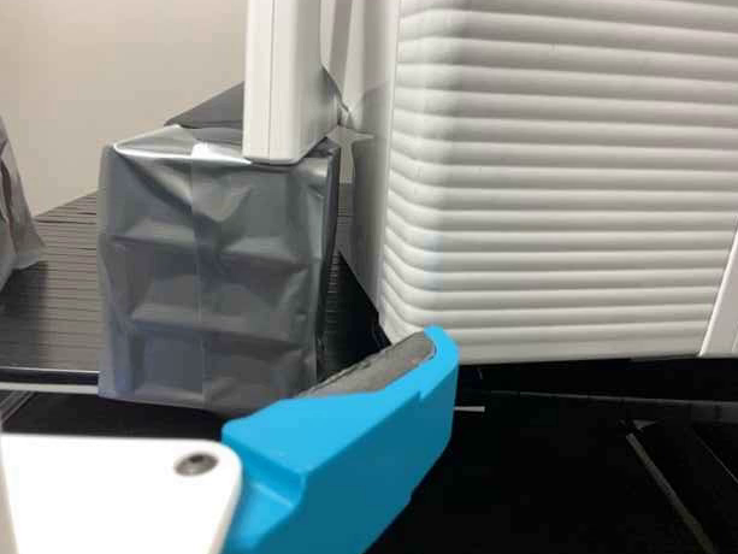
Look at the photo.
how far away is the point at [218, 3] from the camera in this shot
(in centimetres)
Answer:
74.5 centimetres
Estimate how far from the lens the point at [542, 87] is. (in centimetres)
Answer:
16.9 centimetres
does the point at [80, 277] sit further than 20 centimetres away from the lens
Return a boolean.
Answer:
True
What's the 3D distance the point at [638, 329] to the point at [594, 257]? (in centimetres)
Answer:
3.6 centimetres
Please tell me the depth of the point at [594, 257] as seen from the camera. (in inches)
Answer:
7.5 inches
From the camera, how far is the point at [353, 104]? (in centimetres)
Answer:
27.6 centimetres
